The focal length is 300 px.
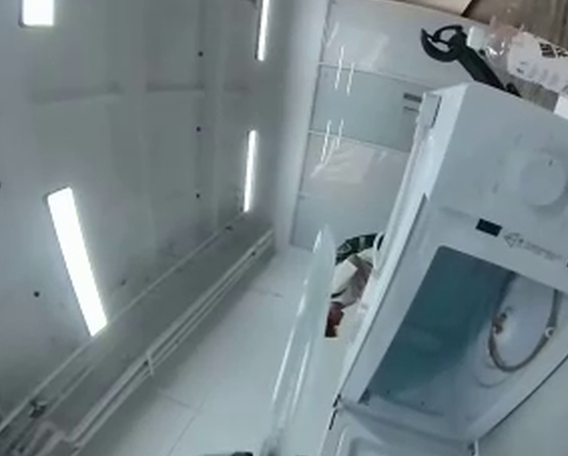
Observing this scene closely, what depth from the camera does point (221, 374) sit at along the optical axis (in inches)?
113.70

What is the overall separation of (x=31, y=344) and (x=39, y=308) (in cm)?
32.8

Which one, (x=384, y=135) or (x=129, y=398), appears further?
(x=384, y=135)

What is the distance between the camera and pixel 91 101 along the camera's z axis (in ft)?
7.391

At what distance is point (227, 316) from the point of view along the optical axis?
3695mm

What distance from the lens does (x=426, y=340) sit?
0.519 m

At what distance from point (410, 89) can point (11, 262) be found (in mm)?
4379

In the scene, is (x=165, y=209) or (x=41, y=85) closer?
(x=41, y=85)

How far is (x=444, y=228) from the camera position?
231 mm

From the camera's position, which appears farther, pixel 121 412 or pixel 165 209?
pixel 165 209

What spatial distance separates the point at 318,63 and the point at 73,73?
2.916 meters

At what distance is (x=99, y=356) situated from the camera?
96.55 inches

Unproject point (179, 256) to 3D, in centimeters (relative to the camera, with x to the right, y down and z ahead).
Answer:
(-140.5, 34.3, 394.1)

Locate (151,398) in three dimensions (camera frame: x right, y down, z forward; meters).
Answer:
(-1.342, 1.654, 2.511)

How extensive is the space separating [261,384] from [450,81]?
4045 millimetres

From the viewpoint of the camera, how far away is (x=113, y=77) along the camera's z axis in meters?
2.402

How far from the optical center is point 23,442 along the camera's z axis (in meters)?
1.429
